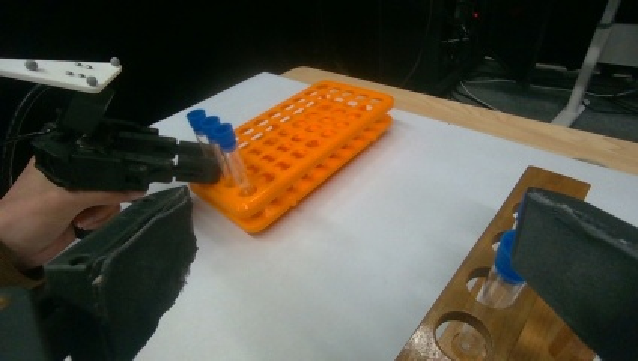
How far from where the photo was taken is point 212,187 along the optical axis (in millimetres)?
309

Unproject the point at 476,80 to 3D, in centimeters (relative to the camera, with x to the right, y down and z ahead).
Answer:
(90.7, -57.2, 187.1)

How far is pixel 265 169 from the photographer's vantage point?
1.052ft

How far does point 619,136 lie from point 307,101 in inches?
59.63

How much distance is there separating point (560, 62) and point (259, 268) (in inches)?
86.07

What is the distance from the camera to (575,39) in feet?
5.600

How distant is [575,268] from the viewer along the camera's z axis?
68mm

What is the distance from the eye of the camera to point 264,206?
298 millimetres

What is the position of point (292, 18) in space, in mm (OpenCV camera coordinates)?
(-123, -771, 1559)

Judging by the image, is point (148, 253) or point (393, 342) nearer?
point (148, 253)

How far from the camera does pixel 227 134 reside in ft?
0.820

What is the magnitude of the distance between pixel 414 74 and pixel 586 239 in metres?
1.628

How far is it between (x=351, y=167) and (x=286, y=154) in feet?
0.279

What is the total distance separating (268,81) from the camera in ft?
2.034

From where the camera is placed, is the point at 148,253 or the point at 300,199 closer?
the point at 148,253

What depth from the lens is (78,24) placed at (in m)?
0.850

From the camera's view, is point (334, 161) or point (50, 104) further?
point (334, 161)

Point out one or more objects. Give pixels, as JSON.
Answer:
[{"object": "blue-capped tube", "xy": [506, 263]}]
